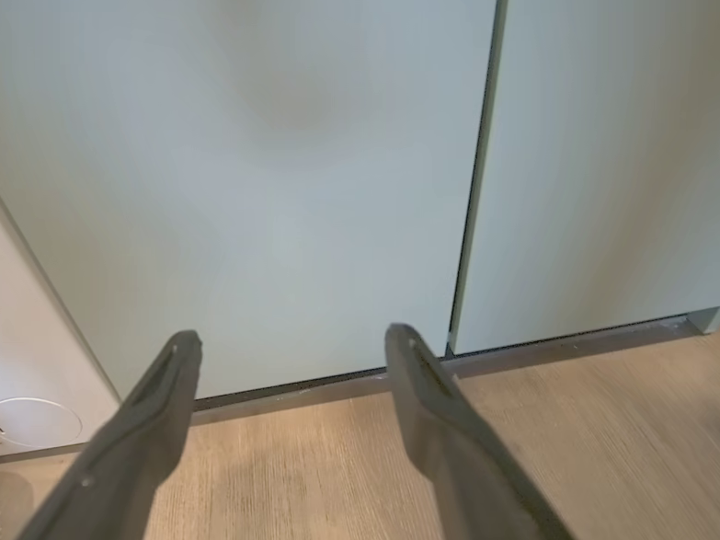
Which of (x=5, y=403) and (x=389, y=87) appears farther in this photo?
(x=5, y=403)

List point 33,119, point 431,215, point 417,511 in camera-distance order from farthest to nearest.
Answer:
1. point 417,511
2. point 431,215
3. point 33,119

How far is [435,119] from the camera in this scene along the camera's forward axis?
396 millimetres

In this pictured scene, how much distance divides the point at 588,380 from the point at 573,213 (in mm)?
291

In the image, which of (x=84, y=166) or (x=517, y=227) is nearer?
(x=84, y=166)

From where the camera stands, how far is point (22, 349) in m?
0.436

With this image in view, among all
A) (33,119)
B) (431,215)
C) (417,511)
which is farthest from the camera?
(417,511)

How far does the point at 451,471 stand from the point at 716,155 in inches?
21.99

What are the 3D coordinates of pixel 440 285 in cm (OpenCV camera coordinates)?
(8.7, 1.8, 52.0)

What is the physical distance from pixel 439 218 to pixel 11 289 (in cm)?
42.1

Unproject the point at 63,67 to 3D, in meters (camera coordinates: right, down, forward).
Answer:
(-0.211, -0.146, 0.298)

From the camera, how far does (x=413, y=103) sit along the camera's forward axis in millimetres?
383

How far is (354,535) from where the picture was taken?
50.5 cm

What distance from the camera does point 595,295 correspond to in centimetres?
59.2

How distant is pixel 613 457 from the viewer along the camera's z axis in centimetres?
58.0

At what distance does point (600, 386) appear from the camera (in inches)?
26.14

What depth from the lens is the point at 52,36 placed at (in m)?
0.285

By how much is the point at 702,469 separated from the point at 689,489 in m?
0.036

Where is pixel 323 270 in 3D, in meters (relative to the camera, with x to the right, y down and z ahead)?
(-0.038, 0.001, 0.469)

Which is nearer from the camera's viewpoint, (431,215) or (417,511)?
(431,215)

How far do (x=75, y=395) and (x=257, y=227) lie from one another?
319mm

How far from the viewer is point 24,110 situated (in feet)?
1.005

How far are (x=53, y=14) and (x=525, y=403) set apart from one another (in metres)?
0.663
